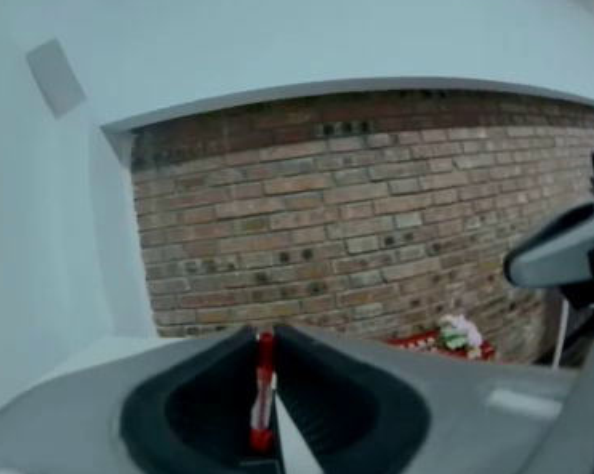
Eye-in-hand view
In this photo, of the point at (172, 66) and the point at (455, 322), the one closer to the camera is the point at (172, 66).
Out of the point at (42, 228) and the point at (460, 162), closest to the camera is the point at (42, 228).
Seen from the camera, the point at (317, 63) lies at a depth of 577 mm.
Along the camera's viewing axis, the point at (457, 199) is 802 mm out.
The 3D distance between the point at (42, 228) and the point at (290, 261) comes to 713 mm.
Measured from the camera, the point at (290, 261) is 752 mm away.
